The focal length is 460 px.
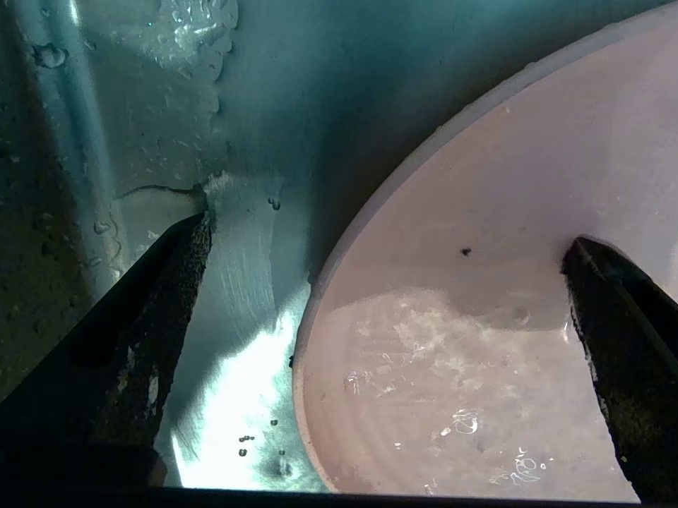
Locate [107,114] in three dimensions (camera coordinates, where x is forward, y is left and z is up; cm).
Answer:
(10.7, 5.4, 3.3)

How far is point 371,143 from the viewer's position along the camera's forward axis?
11.1cm

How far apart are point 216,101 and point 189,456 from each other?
12.9cm

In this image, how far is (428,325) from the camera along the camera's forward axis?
128 mm

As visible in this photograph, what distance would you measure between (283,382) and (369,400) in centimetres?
3.1

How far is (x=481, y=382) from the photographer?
138mm

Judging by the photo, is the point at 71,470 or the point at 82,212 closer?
the point at 71,470

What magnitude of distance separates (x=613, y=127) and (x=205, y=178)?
9.5 cm

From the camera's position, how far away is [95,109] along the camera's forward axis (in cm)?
10.6

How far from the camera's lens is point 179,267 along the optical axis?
104 mm

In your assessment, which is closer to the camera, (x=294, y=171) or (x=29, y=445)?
(x=29, y=445)

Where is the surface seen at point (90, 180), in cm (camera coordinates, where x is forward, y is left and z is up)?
(11.3, 6.1, 1.8)

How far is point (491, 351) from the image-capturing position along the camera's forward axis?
13.3 centimetres

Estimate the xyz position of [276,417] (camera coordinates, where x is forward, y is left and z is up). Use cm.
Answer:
(16.0, 2.1, -5.7)

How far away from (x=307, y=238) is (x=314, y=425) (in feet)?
0.181

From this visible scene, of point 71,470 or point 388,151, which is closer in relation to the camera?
point 71,470

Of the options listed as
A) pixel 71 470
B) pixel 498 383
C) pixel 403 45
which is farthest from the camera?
pixel 498 383

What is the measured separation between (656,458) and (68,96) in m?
0.140

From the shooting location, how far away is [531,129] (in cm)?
10.1

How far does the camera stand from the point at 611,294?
0.097 metres

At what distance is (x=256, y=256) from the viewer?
12.7 cm

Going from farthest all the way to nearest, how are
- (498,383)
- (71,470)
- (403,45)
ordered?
(498,383), (403,45), (71,470)

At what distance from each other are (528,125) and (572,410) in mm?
92
